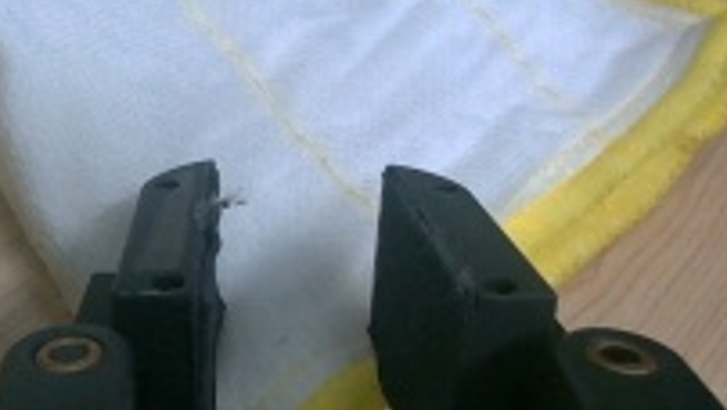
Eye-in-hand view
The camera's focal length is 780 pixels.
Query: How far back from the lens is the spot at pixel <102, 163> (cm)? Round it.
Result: 10 centimeters
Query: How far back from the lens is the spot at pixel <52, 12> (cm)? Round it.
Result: 11 centimeters
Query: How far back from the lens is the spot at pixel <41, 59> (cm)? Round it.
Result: 10 centimeters
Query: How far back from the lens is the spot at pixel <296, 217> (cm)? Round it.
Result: 10 centimeters
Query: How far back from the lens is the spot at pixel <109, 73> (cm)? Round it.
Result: 10 centimeters
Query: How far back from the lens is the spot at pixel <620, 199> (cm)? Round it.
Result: 15 centimeters
